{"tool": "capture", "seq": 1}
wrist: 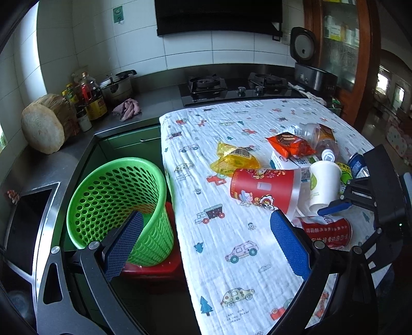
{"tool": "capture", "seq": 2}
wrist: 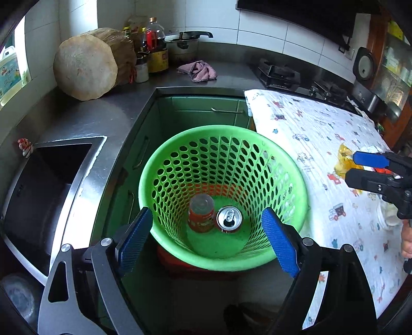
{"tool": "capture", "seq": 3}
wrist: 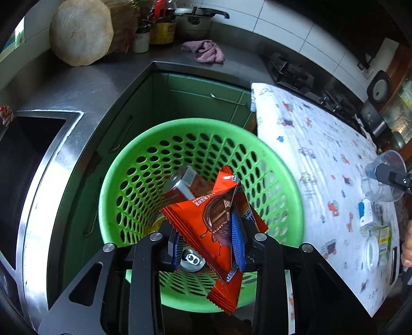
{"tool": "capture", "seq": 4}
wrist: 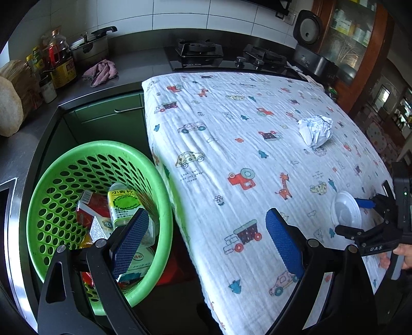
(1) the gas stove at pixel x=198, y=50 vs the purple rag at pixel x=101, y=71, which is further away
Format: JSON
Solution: {"estimate": "gas stove"}
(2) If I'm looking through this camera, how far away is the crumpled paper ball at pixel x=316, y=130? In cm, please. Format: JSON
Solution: {"estimate_cm": 27.0}
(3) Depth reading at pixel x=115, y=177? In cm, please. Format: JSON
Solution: {"estimate_cm": 27.8}
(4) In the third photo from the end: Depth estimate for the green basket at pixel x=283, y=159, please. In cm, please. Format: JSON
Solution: {"estimate_cm": 27.4}
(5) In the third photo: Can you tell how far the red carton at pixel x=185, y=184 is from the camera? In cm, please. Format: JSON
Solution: {"estimate_cm": 25.3}
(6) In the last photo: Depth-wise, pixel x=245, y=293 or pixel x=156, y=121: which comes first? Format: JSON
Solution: {"estimate": "pixel x=245, y=293"}
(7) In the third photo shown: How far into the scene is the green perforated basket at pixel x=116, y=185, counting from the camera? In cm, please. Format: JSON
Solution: {"estimate_cm": 17.1}
